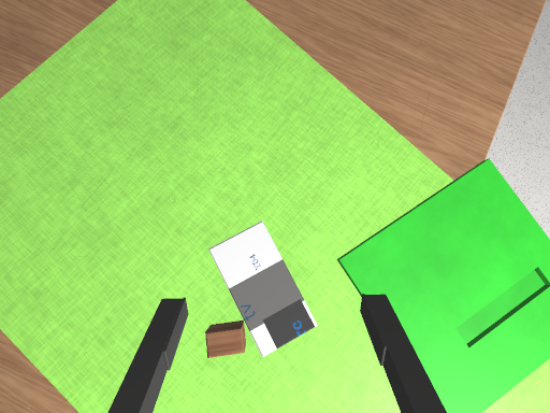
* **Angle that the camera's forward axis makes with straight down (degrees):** 9°
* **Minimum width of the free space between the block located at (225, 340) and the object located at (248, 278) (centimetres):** 1.7 centimetres
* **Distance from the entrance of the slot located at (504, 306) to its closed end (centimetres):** 0.7 centimetres
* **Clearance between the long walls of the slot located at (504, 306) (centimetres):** 2.1 centimetres
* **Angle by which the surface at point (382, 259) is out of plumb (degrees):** 90°
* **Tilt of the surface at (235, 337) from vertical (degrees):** 88°
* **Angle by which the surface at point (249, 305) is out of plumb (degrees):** 90°
